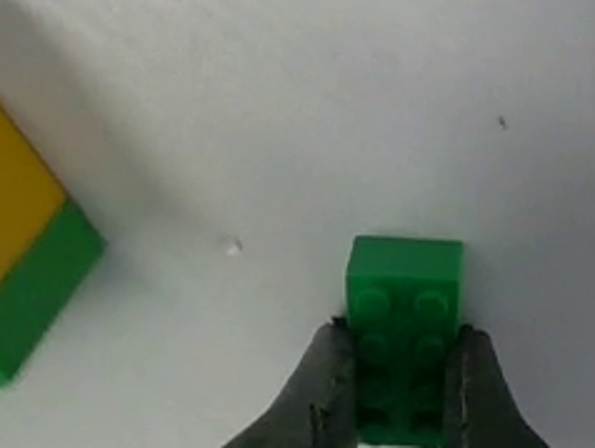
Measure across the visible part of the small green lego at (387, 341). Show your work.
Real size ≈ 1.3 cm
Endpoints: (355, 339), (448, 345)
Size in pixels = √((448 − 355)² + (345 − 339)²) = 93 px
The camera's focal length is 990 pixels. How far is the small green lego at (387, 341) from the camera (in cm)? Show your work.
Distance = focal length × real size / size in pixels = 990 × 1.3 / 93 = 13.8 cm
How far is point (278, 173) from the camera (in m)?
0.136
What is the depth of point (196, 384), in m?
0.156
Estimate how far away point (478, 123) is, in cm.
13.0
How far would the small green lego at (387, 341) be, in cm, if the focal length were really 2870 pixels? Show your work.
Distance = focal length × real size / size in pixels = 2870 × 1.3 / 93 = 40.1 cm
